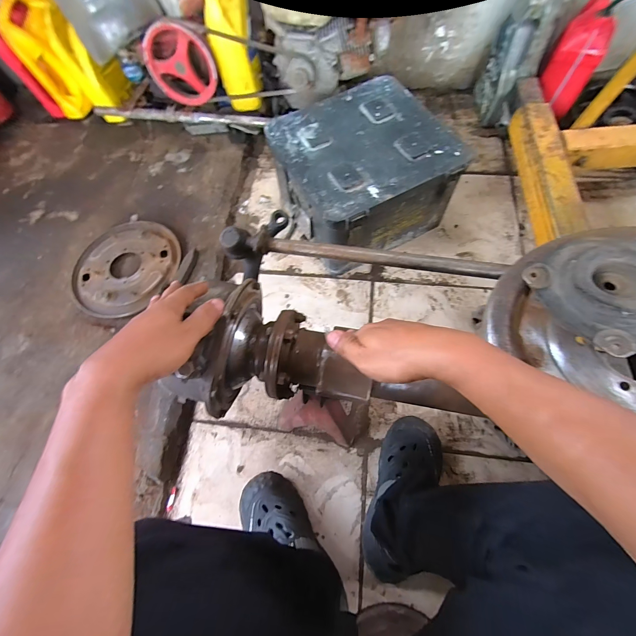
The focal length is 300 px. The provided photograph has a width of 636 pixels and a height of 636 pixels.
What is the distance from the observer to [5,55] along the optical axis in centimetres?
81.0

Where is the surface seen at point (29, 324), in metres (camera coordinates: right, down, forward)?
(-0.730, 0.017, 0.752)

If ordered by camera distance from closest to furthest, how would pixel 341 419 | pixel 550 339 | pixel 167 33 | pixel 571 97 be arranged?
pixel 550 339, pixel 341 419, pixel 167 33, pixel 571 97

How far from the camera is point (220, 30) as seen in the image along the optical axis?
27.89 inches

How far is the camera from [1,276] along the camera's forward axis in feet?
2.637

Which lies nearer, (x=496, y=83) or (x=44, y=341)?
(x=44, y=341)

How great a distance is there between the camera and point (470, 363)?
22.8cm

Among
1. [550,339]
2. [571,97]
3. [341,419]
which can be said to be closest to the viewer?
[550,339]

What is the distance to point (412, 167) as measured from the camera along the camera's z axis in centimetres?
65.0

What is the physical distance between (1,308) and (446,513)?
3.613 ft

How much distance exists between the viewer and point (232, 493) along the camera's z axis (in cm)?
60.9

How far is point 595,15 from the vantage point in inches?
27.80

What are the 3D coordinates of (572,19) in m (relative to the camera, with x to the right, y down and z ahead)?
(0.645, -0.758, 0.753)

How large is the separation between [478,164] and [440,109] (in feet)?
0.817

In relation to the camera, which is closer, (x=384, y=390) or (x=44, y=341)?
(x=384, y=390)

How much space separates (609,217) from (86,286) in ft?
4.735

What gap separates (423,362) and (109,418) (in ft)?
0.808

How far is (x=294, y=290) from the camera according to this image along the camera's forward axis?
796 millimetres

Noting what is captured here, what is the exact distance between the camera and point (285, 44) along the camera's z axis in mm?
753

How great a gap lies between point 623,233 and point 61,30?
131.0 cm

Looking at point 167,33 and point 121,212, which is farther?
point 121,212

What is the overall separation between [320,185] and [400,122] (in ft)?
0.869

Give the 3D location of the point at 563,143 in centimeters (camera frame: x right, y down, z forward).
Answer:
(58.3, -41.6, 70.7)
